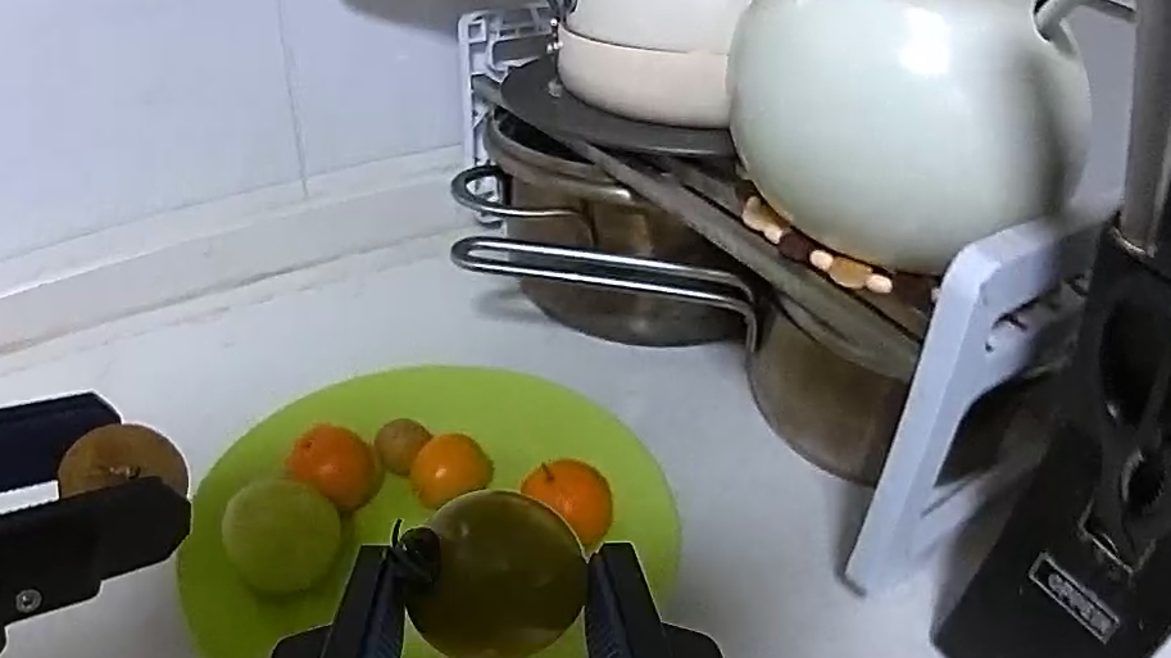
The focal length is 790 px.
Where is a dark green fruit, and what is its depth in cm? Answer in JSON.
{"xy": [493, 573], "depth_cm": 11.1}
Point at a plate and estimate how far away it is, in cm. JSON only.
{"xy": [521, 418], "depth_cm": 40.2}
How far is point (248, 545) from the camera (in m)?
0.304
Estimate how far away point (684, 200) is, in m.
0.349
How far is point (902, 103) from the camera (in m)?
0.230
